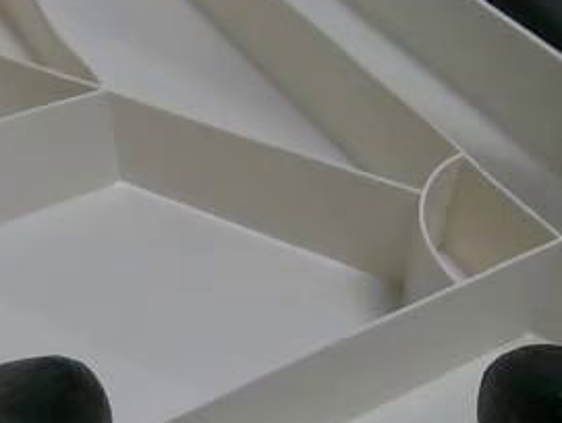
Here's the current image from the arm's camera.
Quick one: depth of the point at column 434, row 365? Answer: Somewhere near 169 mm.
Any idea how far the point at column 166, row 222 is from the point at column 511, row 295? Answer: Best guess: 93 mm.
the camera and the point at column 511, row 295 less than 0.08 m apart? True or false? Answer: False
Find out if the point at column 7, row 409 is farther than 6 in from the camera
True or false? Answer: False
